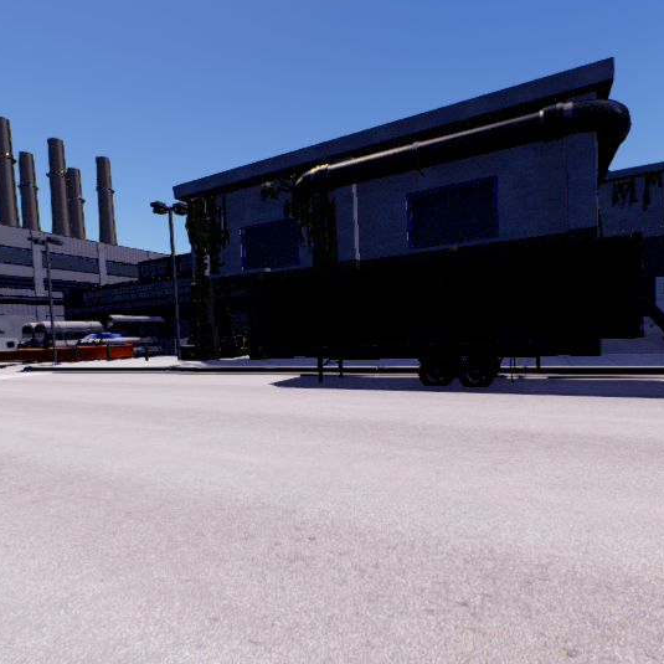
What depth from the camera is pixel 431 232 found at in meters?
18.7

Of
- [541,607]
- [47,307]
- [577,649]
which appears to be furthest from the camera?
[47,307]

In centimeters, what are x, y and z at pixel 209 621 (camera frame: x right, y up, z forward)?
(-74, -174, 232)

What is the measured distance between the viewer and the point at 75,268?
51.3 meters

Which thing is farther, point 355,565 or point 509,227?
point 509,227

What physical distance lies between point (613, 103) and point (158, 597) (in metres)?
19.0

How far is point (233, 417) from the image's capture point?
8218mm

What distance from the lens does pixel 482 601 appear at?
2390 millimetres

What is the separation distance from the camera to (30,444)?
6727 mm

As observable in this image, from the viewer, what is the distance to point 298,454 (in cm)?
549

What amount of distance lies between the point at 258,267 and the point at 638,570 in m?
22.2

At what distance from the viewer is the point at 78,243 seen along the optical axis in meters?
51.8

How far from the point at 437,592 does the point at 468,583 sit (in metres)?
0.23

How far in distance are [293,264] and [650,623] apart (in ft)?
68.5

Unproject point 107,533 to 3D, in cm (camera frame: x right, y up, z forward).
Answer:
(-201, -180, 347)

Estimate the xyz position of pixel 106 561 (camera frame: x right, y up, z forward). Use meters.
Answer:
(-1.76, -1.79, 3.01)

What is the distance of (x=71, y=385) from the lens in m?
16.1

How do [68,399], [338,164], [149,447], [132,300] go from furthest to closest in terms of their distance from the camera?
[132,300]
[338,164]
[68,399]
[149,447]

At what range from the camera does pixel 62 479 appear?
491 centimetres

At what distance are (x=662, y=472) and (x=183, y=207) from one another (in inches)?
1045

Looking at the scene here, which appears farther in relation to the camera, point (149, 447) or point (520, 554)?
point (149, 447)

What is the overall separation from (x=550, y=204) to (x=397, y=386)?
35.6ft

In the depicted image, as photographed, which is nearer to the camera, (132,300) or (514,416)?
(514,416)
